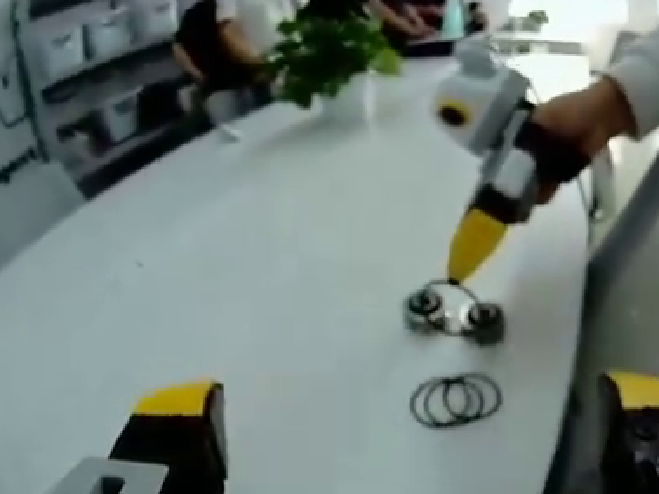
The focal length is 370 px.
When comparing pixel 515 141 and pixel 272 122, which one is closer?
pixel 515 141

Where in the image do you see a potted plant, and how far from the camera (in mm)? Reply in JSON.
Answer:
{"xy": [326, 54], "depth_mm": 793}

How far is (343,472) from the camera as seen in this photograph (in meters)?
0.227

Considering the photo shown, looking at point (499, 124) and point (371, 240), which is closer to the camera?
point (499, 124)

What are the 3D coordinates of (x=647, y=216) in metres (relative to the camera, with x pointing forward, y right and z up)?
(0.247, 0.291, 0.022)

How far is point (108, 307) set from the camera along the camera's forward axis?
466 millimetres

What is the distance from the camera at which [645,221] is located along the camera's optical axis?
250mm

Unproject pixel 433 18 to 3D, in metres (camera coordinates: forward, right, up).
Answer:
(1.828, 0.571, 1.361)

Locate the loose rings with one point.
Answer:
(456, 400)

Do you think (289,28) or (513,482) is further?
(289,28)

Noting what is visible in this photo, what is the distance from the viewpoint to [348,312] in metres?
0.362

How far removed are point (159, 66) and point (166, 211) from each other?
222.6cm

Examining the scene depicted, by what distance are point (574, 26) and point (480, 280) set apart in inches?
206.49

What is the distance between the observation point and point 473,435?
222mm

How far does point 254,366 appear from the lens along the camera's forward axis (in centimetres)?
33.1

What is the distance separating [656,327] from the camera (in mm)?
188

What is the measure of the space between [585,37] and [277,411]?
5.455m

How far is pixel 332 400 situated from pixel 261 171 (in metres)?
0.575

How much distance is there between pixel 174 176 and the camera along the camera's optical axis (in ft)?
2.951
